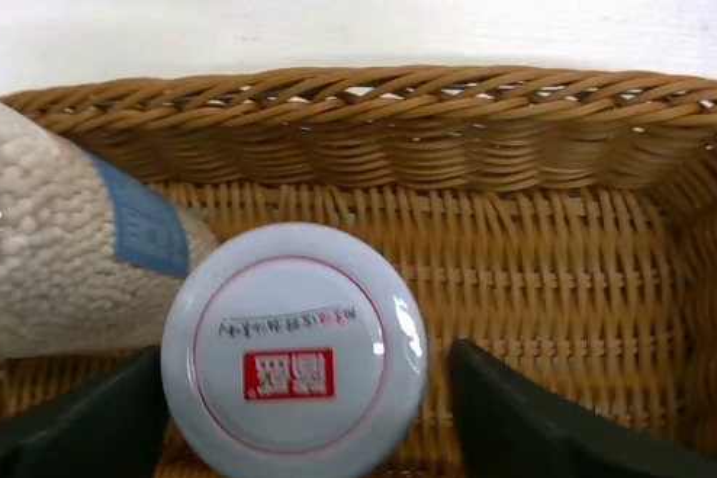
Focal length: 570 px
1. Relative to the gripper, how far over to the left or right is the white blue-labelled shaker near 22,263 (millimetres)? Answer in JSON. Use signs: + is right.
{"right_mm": -54}
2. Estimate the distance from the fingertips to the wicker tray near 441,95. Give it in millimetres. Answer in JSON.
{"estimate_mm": 93}
